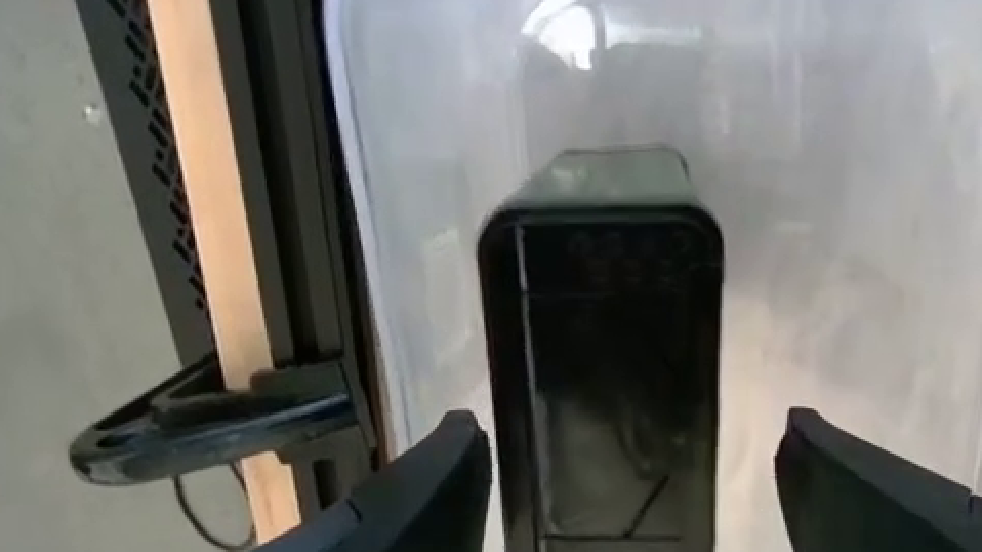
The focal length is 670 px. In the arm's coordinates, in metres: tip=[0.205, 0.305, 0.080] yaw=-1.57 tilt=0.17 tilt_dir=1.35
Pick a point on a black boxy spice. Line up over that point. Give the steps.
Black boxy spice: pixel (605, 366)
Spot straight below the gripper: (630, 448)
Offset right in the picture ~ -0.003 m
Offset up in the picture ~ 0.020 m
Picture right, in the arm's axes = (cos(yaw), sin(yaw)) = (cos(-1.57), sin(-1.57)) = (0.001, -1.000)
Picture up, in the arm's axes = (-sin(yaw), cos(yaw)) = (1.000, 0.001)
Move = offset right * picture right + offset up * picture up = -0.003 * (0.001, -1.000) + 0.020 * (1.000, 0.001) = (0.020, 0.003) m
Goal = tip + move = (0.205, 0.305) + (0.020, 0.003) = (0.225, 0.308) m
Distance to move = sqrt(0.020**2 + 0.003**2) = 0.02022 m
Lined up already (within 0.02 m)? 0.02022 >= 0.02, so no
